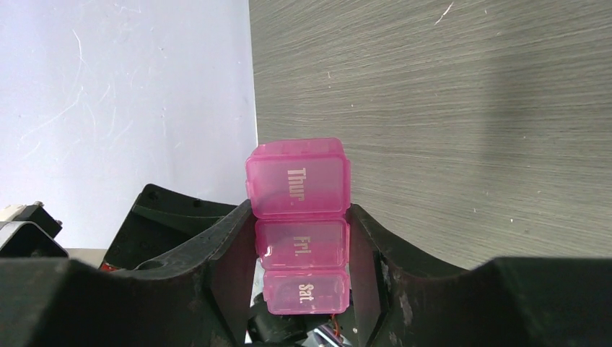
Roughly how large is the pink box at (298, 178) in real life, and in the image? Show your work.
Real span ~ 4.0 cm
Edge pixels: (247, 181), (349, 176)
Apparent span = sqrt((349 - 247)**2 + (181 - 176)**2) = 102 px
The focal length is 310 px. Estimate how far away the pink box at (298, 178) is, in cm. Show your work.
Depth = focal length * real span / apparent span = 310 * 4.0 / 102 = 12.2 cm
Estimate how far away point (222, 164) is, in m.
0.720
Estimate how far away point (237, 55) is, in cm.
69.8
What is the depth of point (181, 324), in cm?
6.1
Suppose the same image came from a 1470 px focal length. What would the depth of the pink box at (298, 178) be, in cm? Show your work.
Depth = focal length * real span / apparent span = 1470 * 4.0 / 102 = 57.6 cm
